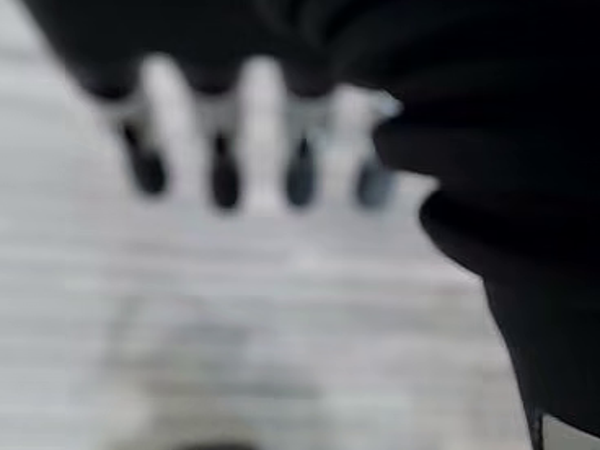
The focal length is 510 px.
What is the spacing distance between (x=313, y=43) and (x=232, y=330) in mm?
498

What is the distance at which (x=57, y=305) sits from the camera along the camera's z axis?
1.734 ft

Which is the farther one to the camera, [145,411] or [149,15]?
[145,411]

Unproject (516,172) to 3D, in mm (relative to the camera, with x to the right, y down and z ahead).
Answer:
(30, -7, 73)

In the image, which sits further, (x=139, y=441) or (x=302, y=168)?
(x=139, y=441)

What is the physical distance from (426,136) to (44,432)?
0.519 m

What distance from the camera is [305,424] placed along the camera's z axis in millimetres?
537

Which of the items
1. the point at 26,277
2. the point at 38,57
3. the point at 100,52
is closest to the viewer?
the point at 100,52

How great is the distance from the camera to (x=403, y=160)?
8.7cm

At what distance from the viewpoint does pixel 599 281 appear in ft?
0.235

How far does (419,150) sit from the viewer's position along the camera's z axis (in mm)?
82

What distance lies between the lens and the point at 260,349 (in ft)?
1.839

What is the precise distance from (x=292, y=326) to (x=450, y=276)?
0.736 ft

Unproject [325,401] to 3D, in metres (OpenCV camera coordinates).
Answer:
(0.029, 0.199, 0.553)

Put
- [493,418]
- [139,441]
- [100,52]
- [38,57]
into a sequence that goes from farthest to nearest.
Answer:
[38,57], [493,418], [139,441], [100,52]

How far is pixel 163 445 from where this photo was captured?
490 mm

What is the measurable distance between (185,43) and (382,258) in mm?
559

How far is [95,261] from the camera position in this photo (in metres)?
0.561

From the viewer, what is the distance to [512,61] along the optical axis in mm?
69

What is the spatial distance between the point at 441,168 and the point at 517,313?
0.093 ft

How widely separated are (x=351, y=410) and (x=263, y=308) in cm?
15.3

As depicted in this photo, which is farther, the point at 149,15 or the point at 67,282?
the point at 67,282

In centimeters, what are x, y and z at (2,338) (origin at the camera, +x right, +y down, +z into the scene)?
(-30.2, 11.5, 50.0)
